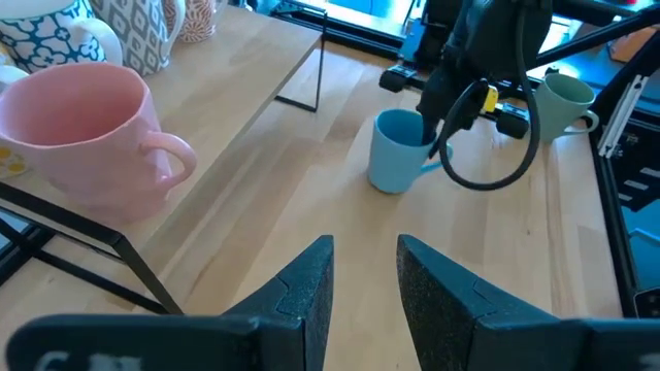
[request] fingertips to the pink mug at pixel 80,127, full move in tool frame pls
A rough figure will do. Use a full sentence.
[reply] The move is 0.20 metres to the left, 0.01 metres up and 0.15 metres forward.
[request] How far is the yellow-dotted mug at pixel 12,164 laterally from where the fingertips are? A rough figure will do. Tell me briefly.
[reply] Close to 0.28 metres to the left.
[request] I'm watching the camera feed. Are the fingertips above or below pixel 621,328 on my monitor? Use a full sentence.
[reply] In the 2D image, the fingertips are above pixel 621,328.
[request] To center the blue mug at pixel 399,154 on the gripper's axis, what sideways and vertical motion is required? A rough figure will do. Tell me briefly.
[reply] Move 0.08 metres to the right and 0.05 metres down.
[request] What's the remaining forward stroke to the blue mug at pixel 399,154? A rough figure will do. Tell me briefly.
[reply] 0.33 metres from the fingertips.
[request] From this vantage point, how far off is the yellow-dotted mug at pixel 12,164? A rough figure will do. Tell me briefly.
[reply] Roughly 0.27 metres from the viewpoint.
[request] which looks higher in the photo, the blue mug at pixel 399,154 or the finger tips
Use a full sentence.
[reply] In the photo, the blue mug at pixel 399,154 appears higher than the finger tips.
